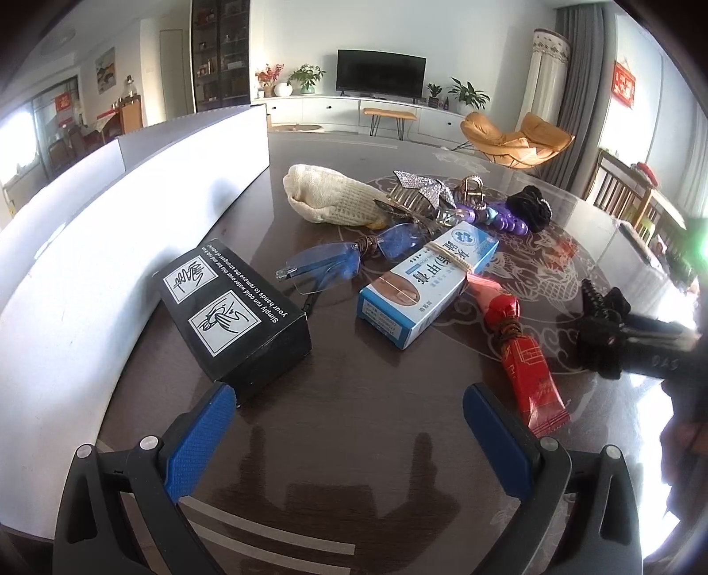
Q1. Distance of the spot at (x=148, y=429) from the lens? A rough figure will do. Spell it out.
A1. one hundred twenty-nine millimetres

Q2. Is the spot at (x=237, y=485) at less than 50 millimetres from the camera? (yes/no)
A2. no

Q3. From where the camera sits, does the spot at (x=206, y=320) lie nearer than the spot at (x=270, y=91)? (yes/no)
A3. yes

Q4. Looking at this photo, what's the depth of the spot at (x=579, y=350)? A rough figure will do. Spell it out.
A4. one hundred eighty millimetres

Q5. From the camera's point of view, which is nearer: the spot at (x=326, y=205) or the spot at (x=391, y=507)?
A5. the spot at (x=391, y=507)

